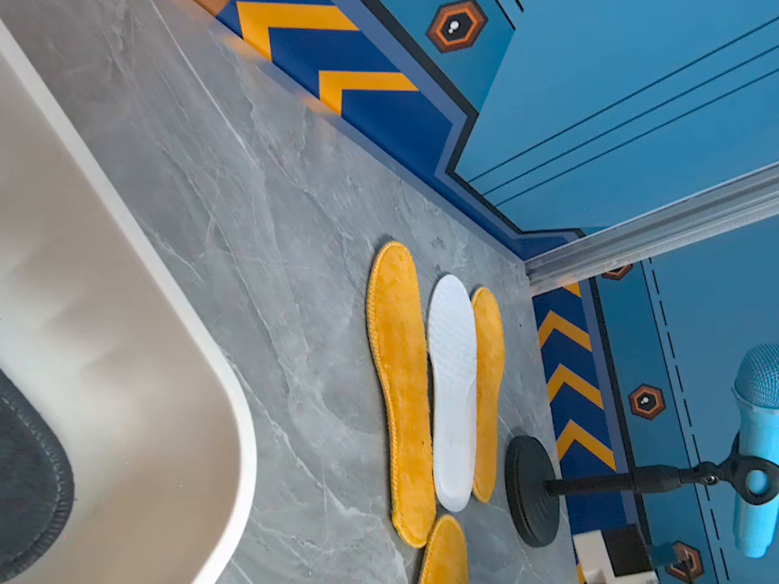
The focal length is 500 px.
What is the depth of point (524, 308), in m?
0.688
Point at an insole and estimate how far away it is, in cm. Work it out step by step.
Position in the image: (453, 318)
Endpoints: (449, 274), (459, 509)
Span in pixels = √((459 - 449)² + (509 - 274)²) = 235 px
Actual span ≈ 22.1 cm
Distance from the camera = focal length · actual span / span in pixels = 500 · 22.1 / 235 = 47.0 cm
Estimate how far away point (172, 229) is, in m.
0.273
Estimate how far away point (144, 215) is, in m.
0.262
